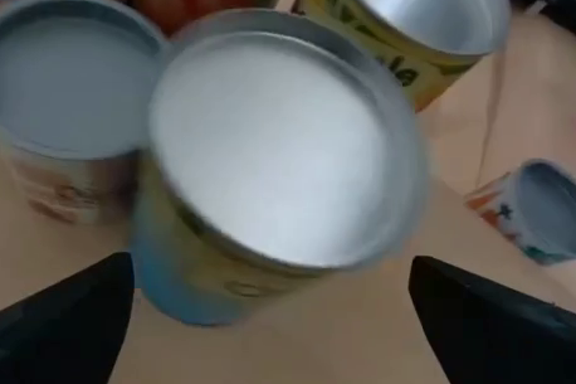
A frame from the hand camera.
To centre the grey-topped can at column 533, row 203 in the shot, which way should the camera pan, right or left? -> Right
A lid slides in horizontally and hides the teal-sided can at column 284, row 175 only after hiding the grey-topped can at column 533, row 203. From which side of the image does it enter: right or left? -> Right
